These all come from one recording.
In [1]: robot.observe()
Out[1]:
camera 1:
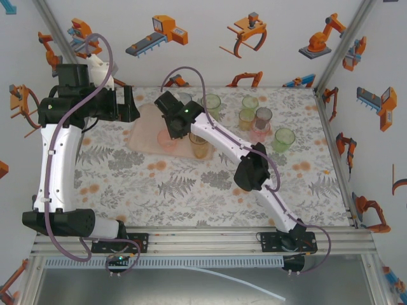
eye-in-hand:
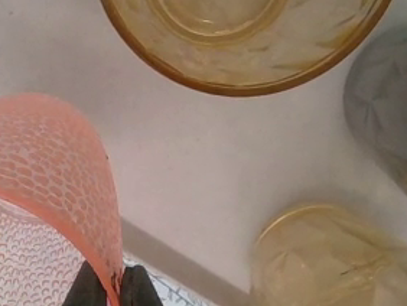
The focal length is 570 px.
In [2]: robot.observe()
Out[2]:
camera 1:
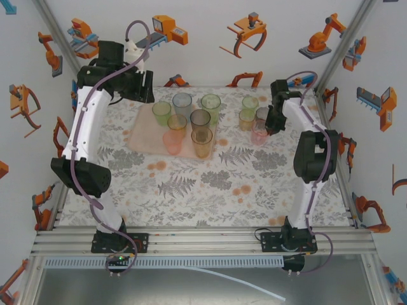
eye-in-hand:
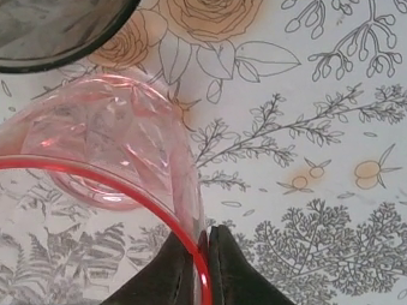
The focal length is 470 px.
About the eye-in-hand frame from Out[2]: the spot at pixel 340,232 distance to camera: 23 cm
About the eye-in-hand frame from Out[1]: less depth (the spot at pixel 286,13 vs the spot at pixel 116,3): the spot at pixel 116,3
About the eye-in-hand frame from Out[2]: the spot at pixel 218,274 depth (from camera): 10 cm
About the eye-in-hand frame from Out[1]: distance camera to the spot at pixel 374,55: 23 cm
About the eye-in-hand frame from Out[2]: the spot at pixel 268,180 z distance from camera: 22 cm
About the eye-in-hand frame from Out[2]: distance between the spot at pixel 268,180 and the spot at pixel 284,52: 6 cm
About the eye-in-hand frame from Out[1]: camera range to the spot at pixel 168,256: 27 cm
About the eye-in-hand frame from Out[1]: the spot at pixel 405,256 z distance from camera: 19 cm
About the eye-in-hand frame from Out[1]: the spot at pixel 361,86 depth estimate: 23 cm
